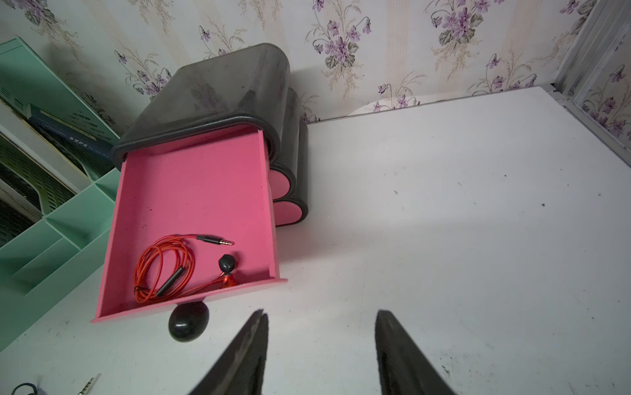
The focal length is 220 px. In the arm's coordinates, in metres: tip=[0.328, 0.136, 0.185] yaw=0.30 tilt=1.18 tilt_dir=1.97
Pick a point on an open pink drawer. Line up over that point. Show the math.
Open pink drawer: at (191, 191)
Going straight down, the gripper lands at: (356, 367)
Error right in the picture ≈ -0.166 m
Error up in the picture ≈ 0.148 m
Picture right, in the arm's axes = (cos(yaw), sin(yaw)) = (cos(0.30), sin(0.30)) = (0.955, 0.296)
Picture up, in the arm's axes = (-sin(yaw), cos(yaw)) = (-0.296, 0.955)
Move = error right × picture right + error up × picture up = -0.166 × (0.955, 0.296) + 0.148 × (-0.296, 0.955) = (-0.202, 0.092) m
Target = tip + move = (0.328, 0.136) + (-0.202, 0.092) = (0.126, 0.228) m
Length of the move = √((-0.202)² + 0.092²) = 0.222 m
Lined up before moving (within 0.02 m)? 0.222 ≥ 0.02, so no
